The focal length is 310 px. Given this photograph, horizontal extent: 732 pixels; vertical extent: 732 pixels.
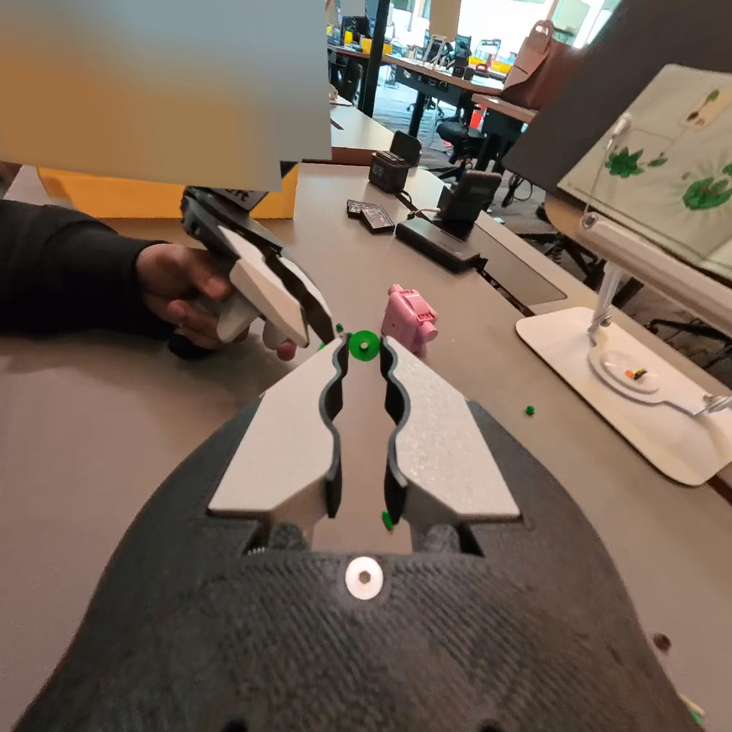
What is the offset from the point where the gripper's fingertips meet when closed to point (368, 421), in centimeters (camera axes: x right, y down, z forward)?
(0.2, 6.1, 10.8)

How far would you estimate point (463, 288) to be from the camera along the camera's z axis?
0.43 m

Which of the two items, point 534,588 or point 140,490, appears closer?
point 534,588

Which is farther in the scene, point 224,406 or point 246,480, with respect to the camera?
point 224,406

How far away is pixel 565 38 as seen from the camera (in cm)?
488.6

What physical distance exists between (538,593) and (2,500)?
0.28 m

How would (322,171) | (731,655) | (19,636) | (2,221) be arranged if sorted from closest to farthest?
1. (19,636)
2. (731,655)
3. (2,221)
4. (322,171)

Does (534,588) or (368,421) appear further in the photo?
(368,421)

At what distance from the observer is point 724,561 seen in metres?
0.23

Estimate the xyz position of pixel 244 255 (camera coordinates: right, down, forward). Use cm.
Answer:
(-7.4, -6.7, 18.6)

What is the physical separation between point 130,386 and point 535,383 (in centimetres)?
37.7

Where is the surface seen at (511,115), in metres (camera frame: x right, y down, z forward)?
(0.783, -1.347, 1.652)

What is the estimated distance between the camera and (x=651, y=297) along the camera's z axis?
82.52 inches

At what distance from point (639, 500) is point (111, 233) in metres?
0.50

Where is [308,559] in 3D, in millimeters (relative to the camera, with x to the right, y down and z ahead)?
(-10, 33, 52)

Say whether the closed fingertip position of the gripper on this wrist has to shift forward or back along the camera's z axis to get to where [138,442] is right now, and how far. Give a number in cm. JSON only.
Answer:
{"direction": "forward", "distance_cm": 6.5}

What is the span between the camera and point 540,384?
0.33 metres

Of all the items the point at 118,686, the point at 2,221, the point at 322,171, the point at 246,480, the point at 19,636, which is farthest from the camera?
the point at 322,171

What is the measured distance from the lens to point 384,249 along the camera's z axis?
1.535 feet

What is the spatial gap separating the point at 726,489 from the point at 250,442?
1.357ft

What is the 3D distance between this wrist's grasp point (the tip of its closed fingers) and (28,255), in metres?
0.28

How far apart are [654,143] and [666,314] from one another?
2.41 m

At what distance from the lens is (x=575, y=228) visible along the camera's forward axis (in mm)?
290

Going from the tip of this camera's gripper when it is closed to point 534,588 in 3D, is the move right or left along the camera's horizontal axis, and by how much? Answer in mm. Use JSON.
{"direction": "right", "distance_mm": 27}

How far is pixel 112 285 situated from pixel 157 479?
16.3cm

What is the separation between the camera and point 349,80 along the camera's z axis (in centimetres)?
385.8

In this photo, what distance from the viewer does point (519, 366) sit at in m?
0.34
